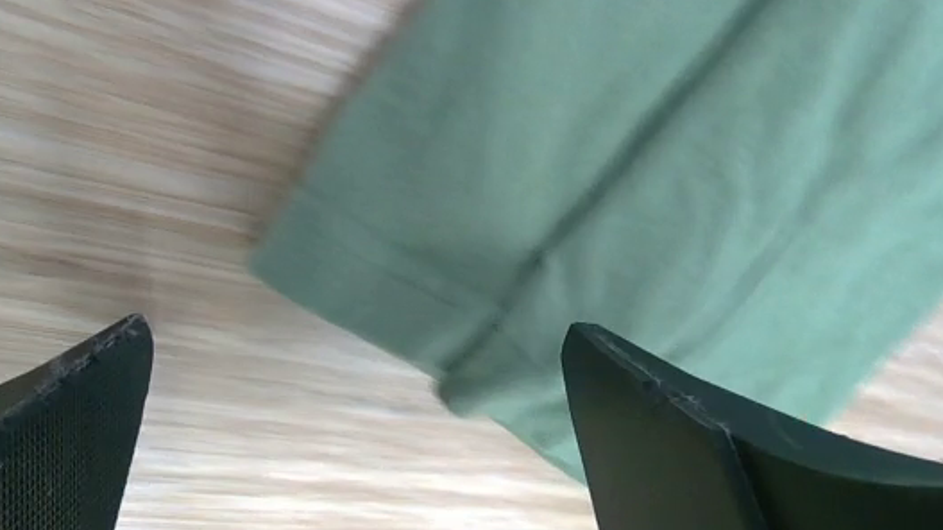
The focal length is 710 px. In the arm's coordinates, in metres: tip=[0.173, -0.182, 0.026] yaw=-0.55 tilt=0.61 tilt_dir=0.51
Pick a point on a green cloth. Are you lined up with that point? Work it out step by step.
Green cloth: at (654, 119)
Where the gripper would land if lowered straight down: (338, 307)
Error right in the picture ≈ 0.082 m
Error up in the picture ≈ 0.041 m
Picture right, in the arm's axes = (cos(yaw), sin(yaw)) = (cos(-0.55), sin(-0.55)) = (0.853, -0.523)
Picture up, in the arm's axes = (-sin(yaw), cos(yaw)) = (0.523, 0.853)
Move = error right × picture right + error up × picture up = 0.082 × (0.853, -0.523) + 0.041 × (0.523, 0.853) = (0.091, -0.008) m
Target = tip + move = (0.173, -0.182) + (0.091, -0.008) = (0.264, -0.190) m
Distance to move = √(0.091² + (-0.008)²) = 0.091 m
Lined up (within 0.02 m)? 0.091 ≥ 0.02, so no
